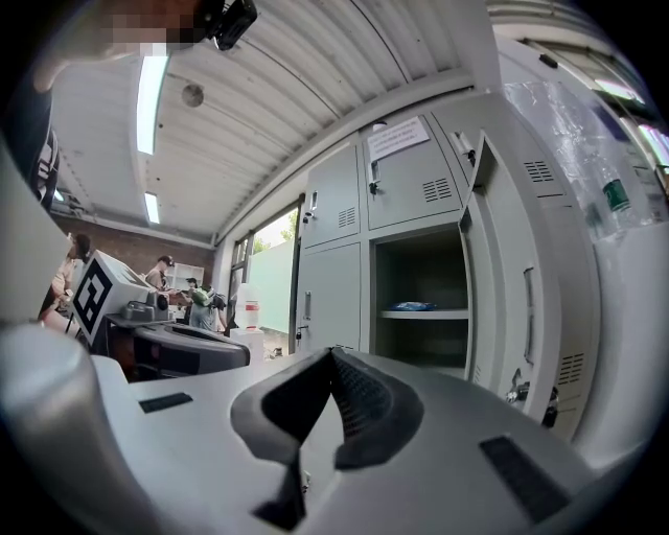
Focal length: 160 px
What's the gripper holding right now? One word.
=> Nothing
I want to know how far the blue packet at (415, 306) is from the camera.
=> 409 millimeters.
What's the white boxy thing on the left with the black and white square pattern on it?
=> A cube with a fiducial marker
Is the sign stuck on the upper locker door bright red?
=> No, the sign on the upper locker door is white.
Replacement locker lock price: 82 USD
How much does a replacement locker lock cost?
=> 82 USD
